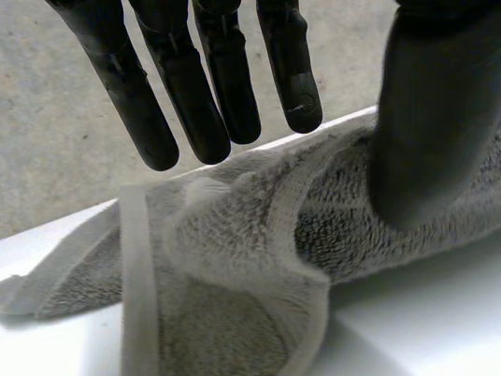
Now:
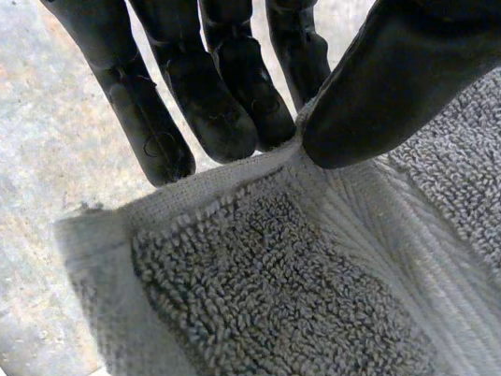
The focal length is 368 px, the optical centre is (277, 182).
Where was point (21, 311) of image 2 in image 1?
out of view
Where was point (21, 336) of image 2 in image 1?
out of view
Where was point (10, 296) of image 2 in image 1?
out of view
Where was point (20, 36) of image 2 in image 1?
out of view
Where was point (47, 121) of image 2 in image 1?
out of view
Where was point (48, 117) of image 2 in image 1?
out of view
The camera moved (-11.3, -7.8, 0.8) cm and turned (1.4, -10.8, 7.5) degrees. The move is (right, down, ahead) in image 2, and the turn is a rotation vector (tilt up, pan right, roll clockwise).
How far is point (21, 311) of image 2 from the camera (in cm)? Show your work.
Same point in image 1: out of view, so can't triangulate
Depth by eye: about 48.6 cm
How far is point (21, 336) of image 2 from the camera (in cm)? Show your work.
Same point in image 1: out of view, so can't triangulate
Depth by eye: about 48.8 cm
